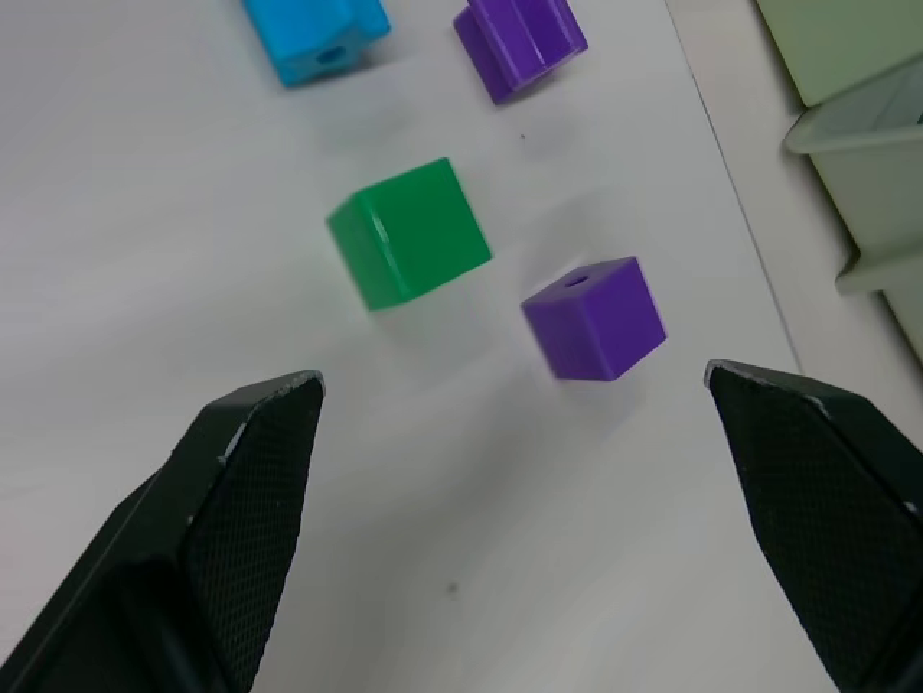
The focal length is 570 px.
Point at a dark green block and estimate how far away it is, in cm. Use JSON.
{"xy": [413, 233], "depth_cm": 13.8}
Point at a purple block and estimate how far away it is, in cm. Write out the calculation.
Location: (594, 318)
Edge pixels: (541, 350), (650, 297)
Apparent size = sqrt((650 - 541)^2 + (350 - 297)^2) = 121 px
Physical size ≈ 3.7 cm
Depth = focal length * physical size / apparent size = 570 * 3.7 / 121 = 17.4 cm
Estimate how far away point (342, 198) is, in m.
0.155
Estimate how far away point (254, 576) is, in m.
0.071
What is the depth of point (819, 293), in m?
0.267
